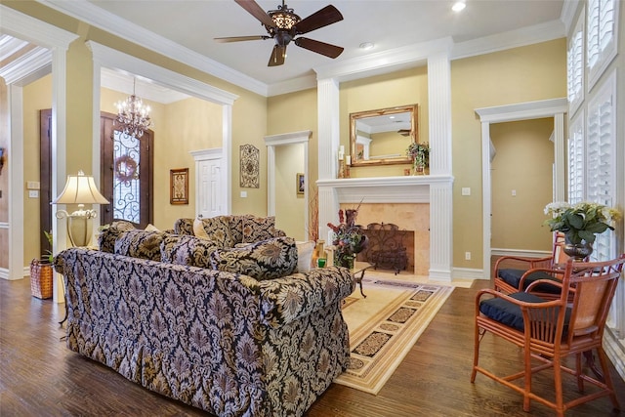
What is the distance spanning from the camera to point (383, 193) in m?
5.54

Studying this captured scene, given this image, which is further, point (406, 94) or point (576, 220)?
point (406, 94)

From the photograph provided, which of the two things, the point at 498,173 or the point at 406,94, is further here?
the point at 498,173

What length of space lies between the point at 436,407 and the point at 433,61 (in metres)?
4.62

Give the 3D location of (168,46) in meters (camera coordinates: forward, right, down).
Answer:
(4.93, -2.10, -2.36)

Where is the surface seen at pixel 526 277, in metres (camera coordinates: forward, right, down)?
(2.70, 1.71, 0.55)

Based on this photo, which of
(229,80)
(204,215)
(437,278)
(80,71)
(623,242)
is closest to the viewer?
(623,242)

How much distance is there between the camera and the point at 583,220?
2.40 m

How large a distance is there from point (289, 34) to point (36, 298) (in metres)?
4.13

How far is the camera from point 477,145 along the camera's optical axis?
4977 millimetres

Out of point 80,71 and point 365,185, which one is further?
point 365,185

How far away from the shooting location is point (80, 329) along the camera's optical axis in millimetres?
2500

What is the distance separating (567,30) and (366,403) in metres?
5.05

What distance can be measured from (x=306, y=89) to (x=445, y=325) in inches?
191

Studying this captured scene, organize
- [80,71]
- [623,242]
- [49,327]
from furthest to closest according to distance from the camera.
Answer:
[80,71]
[49,327]
[623,242]

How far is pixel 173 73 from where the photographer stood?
503 cm

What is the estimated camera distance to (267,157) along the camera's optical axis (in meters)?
6.86

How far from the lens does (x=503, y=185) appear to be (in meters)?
7.09

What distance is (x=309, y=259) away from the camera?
6.78 ft

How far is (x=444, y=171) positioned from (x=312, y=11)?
2.81m

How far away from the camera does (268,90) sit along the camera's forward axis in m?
6.82

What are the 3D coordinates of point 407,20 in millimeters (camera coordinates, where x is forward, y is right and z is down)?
(4340, 1221, -2417)

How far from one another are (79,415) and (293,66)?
5425 mm
